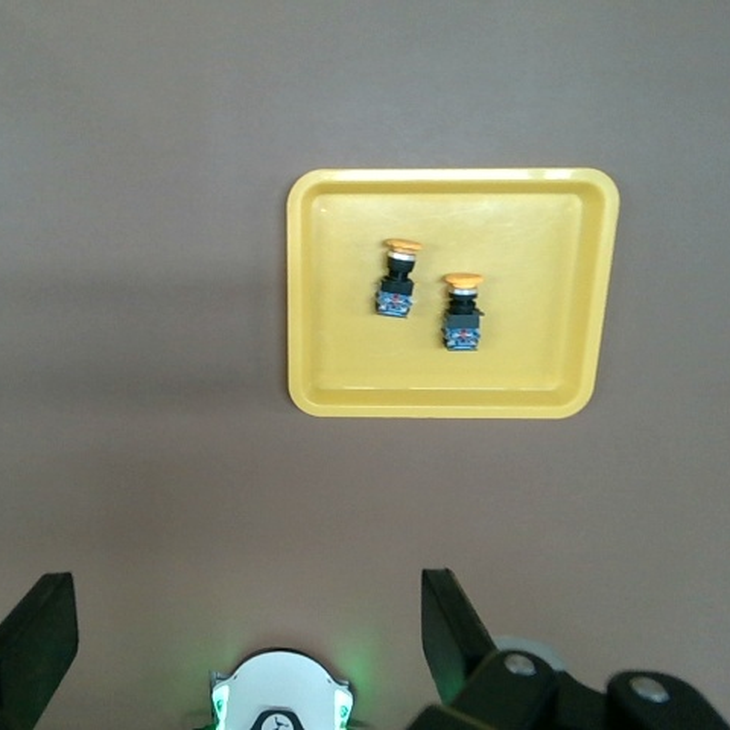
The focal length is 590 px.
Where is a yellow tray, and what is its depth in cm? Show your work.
Pixel: (533, 228)
Endpoints: (289, 293), (606, 293)
Size in pixels = 606 - 289 = 317 px
Actual size: about 33.3 cm
Depth = focal length * actual size / size in pixels = 590 * 33.3 / 317 = 62.0 cm
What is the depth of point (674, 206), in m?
0.608
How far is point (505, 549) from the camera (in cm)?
72.3
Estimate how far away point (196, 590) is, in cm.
75.9
